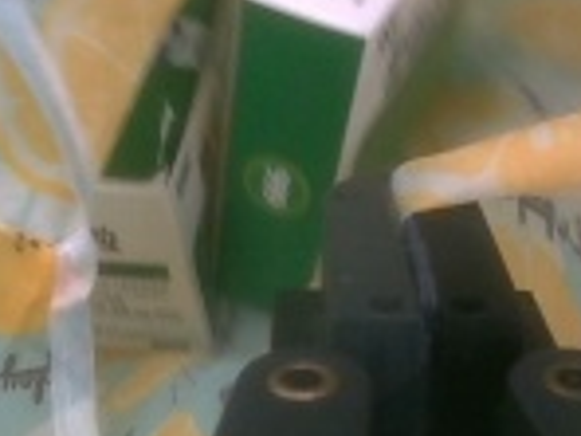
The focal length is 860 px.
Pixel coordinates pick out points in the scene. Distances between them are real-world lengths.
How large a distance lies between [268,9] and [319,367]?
11.1 centimetres

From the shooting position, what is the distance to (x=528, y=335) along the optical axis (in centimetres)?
8.1

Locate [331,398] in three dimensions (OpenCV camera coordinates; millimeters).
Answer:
(3, 15, 71)

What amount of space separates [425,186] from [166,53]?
8.8 cm

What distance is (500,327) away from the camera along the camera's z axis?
0.265ft

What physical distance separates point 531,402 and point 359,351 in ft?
0.059

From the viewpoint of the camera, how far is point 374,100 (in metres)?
0.188

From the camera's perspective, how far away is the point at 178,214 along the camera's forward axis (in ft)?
0.639

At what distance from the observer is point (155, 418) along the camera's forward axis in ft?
0.754

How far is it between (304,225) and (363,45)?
5.1 cm

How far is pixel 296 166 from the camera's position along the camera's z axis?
0.631 ft

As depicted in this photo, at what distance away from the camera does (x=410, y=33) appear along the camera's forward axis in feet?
0.632

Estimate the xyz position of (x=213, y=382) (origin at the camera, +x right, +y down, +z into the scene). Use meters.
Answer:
(-0.021, 0.045, 0.234)

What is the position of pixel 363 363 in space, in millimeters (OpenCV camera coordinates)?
(7, 14, 81)

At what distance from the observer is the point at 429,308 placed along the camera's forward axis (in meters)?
0.085

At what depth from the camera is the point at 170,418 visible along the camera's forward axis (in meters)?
0.230

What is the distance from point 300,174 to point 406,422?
0.116m
